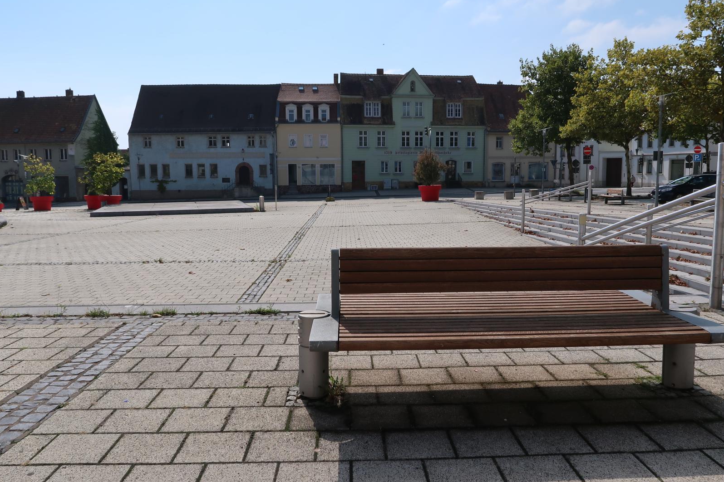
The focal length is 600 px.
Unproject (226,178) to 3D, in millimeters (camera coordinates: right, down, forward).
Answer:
(-12549, -5802, 55857)

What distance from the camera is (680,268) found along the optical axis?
879 centimetres

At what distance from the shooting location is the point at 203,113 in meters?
56.5

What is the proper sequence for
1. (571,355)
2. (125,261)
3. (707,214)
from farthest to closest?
(125,261), (707,214), (571,355)

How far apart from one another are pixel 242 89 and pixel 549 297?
187ft

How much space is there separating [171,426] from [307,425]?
0.82m

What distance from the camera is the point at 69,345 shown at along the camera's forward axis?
545 cm

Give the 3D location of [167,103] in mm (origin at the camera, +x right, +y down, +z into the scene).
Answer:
(-18342, -13011, 56932)

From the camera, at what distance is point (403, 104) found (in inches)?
2231

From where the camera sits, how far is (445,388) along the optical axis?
14.0ft

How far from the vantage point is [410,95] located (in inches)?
2221

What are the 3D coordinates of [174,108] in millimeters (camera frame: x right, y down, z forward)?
(-17613, -12435, 56642)

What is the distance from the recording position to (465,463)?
316 cm

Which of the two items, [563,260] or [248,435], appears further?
[563,260]

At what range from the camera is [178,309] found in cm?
692

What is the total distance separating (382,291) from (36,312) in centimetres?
475

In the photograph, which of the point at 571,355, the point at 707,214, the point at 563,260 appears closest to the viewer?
the point at 563,260

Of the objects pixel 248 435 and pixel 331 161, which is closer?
pixel 248 435

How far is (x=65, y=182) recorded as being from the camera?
2232 inches

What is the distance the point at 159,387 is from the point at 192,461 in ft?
4.16

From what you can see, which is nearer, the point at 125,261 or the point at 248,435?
the point at 248,435

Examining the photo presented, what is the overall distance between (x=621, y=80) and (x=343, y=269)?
115ft

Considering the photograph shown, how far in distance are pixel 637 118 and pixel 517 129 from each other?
14.4m
